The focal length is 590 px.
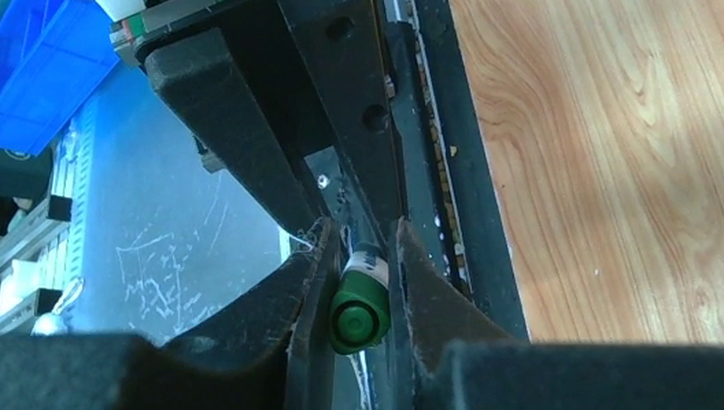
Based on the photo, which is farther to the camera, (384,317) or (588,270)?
(588,270)

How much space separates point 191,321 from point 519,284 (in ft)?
0.919

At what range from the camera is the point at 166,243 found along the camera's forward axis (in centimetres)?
51.4

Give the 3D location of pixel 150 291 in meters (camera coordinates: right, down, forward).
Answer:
(-0.179, 0.072, 0.517)

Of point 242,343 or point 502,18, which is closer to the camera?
point 242,343

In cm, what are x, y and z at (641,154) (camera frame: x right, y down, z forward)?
(11.6, -2.1, 23.9)

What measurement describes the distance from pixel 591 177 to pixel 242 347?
21.5 centimetres

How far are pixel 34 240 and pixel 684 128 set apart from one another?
2.382 ft

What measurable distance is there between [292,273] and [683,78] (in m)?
0.201

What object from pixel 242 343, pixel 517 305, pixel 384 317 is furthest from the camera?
pixel 517 305

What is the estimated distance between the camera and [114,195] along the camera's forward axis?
61.8 cm

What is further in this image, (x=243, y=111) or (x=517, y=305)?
(x=517, y=305)

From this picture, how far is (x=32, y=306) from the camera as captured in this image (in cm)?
65.2

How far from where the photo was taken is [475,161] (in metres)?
0.305

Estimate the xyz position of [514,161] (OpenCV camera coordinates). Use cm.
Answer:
(7.4, -2.2, 28.3)

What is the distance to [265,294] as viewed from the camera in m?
0.097

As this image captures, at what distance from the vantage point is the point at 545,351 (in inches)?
1.33

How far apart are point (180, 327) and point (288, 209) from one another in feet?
1.063

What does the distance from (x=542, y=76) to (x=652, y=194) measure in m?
0.081

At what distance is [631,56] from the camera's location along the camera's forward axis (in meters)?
0.250

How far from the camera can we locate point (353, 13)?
0.145 meters

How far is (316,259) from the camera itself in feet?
0.377

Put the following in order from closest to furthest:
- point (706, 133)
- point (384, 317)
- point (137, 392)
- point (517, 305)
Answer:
point (137, 392) < point (384, 317) < point (706, 133) < point (517, 305)
